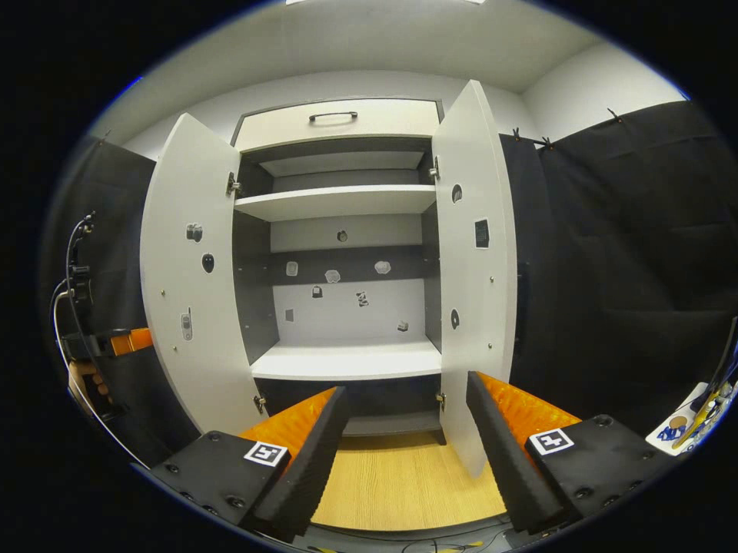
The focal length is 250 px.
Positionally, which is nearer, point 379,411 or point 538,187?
point 379,411

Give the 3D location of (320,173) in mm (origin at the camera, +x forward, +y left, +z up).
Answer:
(776, 177, 400)

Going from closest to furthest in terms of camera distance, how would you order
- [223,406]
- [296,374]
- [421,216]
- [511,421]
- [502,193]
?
1. [511,421]
2. [502,193]
3. [223,406]
4. [296,374]
5. [421,216]

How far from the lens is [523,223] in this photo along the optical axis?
38.32 inches

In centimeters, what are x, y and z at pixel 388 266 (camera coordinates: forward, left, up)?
(83.1, -6.6, 3.7)

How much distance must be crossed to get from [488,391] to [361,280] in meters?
0.73

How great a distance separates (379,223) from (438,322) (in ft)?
1.38

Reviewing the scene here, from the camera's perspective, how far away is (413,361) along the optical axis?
61.0cm

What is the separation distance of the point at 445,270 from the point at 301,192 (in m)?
0.37

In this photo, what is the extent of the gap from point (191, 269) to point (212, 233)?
0.338 feet

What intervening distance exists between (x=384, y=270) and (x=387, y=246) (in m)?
0.09

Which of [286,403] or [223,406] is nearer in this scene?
[223,406]

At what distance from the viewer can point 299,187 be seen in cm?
77.8

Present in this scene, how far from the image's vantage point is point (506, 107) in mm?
1117

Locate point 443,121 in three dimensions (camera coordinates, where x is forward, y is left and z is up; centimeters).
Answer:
(40.4, -14.4, 37.2)

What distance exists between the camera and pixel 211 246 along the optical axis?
42.7cm

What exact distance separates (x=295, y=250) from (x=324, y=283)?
0.16 metres

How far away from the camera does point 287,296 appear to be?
2.703 ft

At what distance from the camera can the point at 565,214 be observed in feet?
2.99

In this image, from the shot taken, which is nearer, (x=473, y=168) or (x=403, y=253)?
(x=473, y=168)

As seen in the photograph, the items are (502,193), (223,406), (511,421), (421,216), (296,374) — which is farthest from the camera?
(421,216)

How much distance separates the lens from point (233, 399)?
0.42 metres

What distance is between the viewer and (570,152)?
2.568 feet
